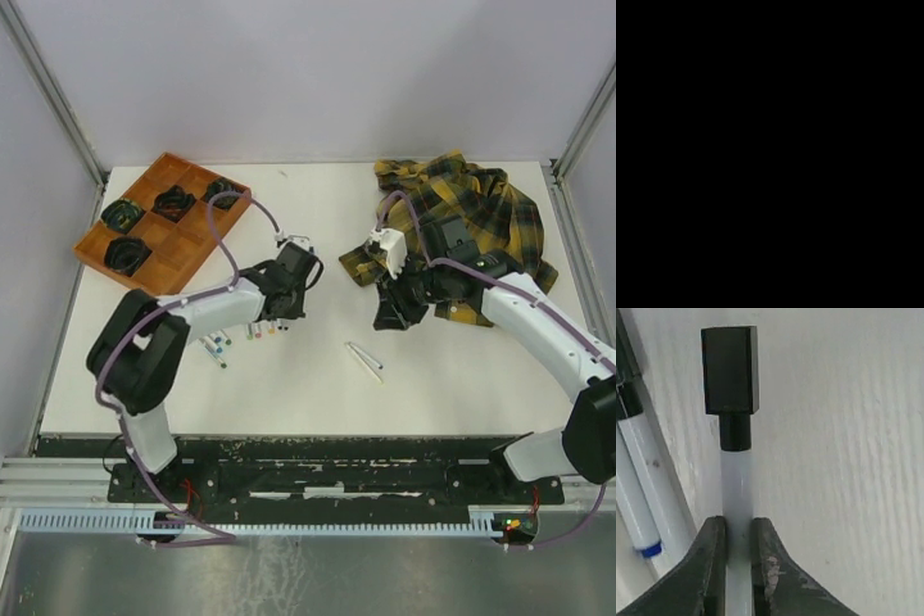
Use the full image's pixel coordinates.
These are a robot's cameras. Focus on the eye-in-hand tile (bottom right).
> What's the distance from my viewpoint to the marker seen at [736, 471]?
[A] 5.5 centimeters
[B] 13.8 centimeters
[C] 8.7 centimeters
B
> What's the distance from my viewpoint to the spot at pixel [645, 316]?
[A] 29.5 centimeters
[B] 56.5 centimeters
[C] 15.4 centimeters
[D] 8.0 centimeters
C
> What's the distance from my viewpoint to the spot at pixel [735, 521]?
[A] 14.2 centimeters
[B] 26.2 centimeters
A
